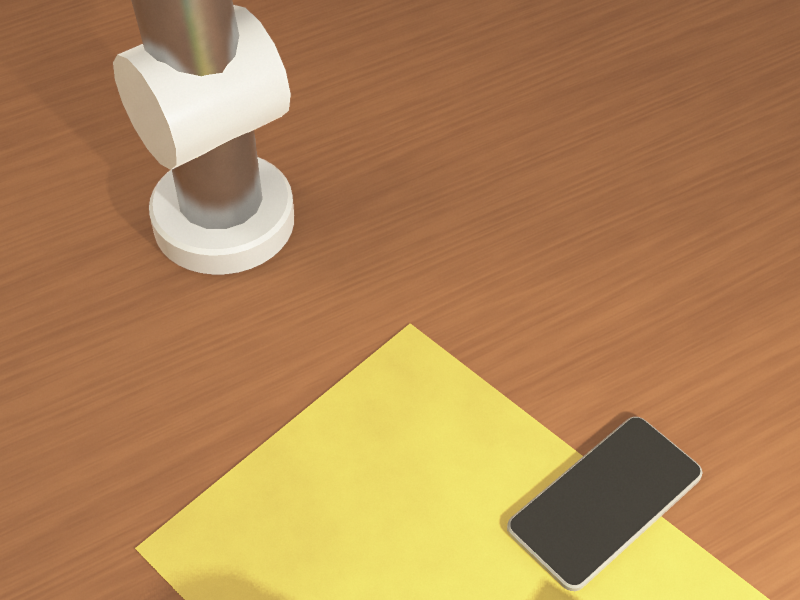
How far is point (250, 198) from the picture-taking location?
1.062 m

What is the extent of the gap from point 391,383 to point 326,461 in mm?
95

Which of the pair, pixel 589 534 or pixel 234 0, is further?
pixel 234 0

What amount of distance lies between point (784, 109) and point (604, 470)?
1.667 ft

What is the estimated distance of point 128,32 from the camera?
1302 millimetres

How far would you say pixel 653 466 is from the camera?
3.096 ft

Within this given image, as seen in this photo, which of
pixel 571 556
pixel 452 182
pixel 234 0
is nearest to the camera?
pixel 571 556

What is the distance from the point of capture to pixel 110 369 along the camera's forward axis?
39.84 inches

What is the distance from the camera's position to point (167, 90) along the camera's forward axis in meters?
0.922

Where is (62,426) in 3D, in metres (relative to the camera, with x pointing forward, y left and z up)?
(0.975, 0.284, -0.107)

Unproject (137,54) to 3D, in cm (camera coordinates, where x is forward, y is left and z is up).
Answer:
(93.5, 21.2, 19.8)

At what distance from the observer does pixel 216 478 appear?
3.099 ft

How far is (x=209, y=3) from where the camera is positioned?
89.9 centimetres

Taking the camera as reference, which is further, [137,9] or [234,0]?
[234,0]

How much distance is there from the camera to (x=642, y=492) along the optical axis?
3.047 feet

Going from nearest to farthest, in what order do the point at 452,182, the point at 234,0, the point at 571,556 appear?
the point at 571,556, the point at 452,182, the point at 234,0

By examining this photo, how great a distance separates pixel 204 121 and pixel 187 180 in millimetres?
97

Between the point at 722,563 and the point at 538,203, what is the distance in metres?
0.402

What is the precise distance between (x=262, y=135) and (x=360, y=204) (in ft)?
0.466

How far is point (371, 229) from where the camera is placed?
1.118 metres

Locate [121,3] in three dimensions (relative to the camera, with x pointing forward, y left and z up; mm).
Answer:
(1334, 321, 342)

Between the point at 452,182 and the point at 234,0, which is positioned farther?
the point at 234,0

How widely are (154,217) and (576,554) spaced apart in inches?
19.37
